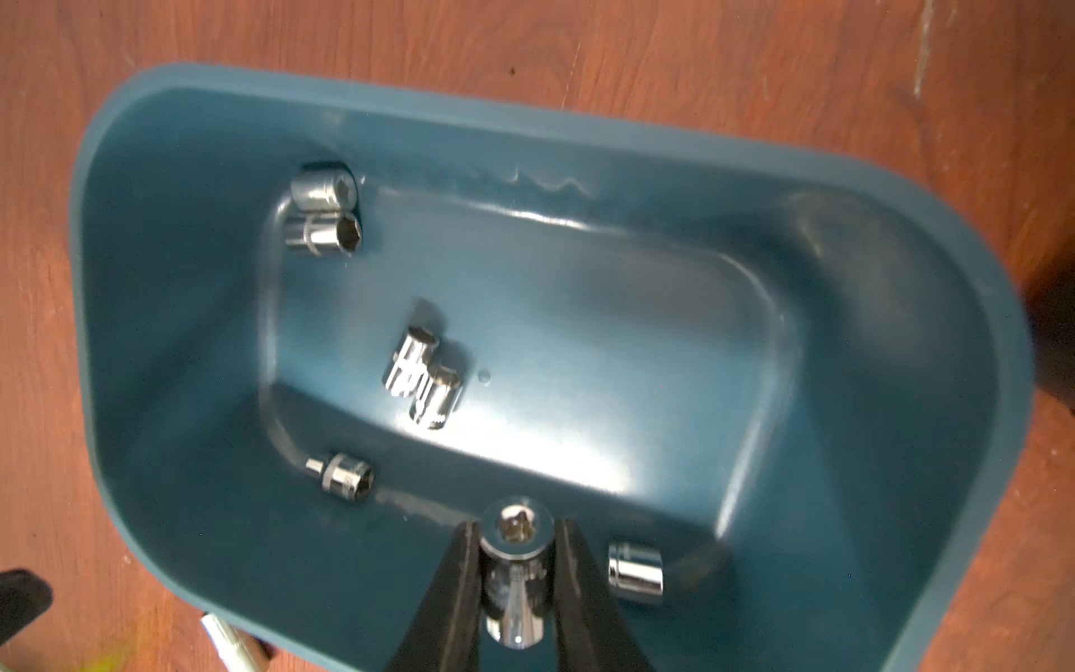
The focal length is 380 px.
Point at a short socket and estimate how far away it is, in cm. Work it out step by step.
Location: (322, 190)
Endpoints: (290, 191), (356, 190)
Span in the image = sqrt((356 - 290)^2 + (191 - 190)^2) = 66 px
Actual span: about 2.5 cm
Depth = focal length * actual span / span in the image = 380 * 2.5 / 66 = 14.4 cm
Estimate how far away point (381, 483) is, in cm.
18.3
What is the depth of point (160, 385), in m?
0.156
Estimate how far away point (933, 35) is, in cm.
11.4
